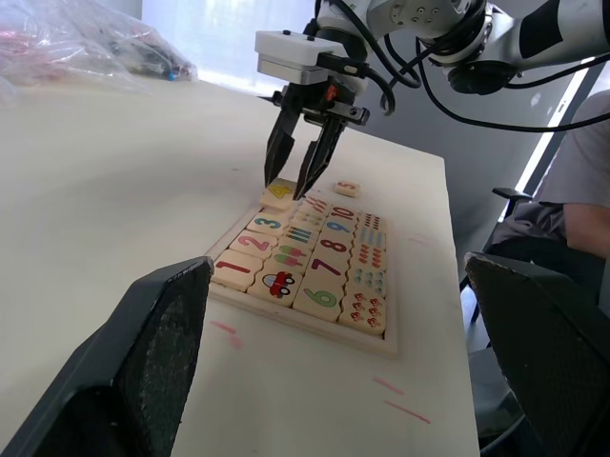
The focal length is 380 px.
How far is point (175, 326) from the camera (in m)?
0.075
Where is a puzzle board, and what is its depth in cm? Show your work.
Location: (308, 264)
Edge pixels: (228, 231), (394, 287)
Apparent span = √((394 − 228)² + (287 − 231)²) = 175 px
Physical span ≈ 12.9 cm
Distance = focal length × physical span ÷ apparent span = 380 × 12.9 ÷ 175 = 28.0 cm
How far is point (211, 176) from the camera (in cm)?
36.9
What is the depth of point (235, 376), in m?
0.170
